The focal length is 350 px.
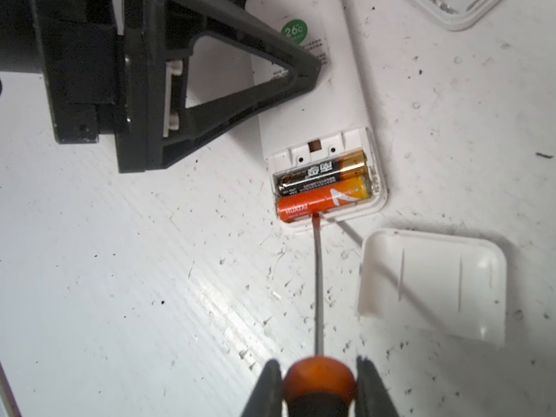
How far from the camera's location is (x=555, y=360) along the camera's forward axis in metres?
0.12

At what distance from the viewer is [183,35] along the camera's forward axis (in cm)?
10.8

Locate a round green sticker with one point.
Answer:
(295, 31)

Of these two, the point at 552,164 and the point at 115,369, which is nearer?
the point at 552,164

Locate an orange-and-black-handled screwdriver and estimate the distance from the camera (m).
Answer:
(317,292), 0.153 m

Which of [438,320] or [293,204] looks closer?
[438,320]

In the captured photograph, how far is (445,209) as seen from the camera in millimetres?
143

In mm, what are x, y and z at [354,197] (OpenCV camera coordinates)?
(34, -5, 149)

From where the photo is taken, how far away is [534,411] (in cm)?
11.9

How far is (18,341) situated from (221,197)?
146 mm

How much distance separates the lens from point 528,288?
12.6 cm

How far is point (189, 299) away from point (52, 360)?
3.54 inches

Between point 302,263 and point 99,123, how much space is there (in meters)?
0.10

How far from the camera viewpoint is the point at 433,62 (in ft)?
0.52

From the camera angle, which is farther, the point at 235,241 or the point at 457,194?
the point at 235,241

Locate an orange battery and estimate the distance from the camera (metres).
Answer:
[324, 199], 0.153 metres

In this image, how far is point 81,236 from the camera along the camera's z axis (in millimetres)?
226

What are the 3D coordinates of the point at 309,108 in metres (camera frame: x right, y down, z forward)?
(0.016, -0.045, 0.161)

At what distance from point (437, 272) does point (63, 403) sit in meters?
0.20

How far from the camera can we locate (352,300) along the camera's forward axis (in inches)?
6.02
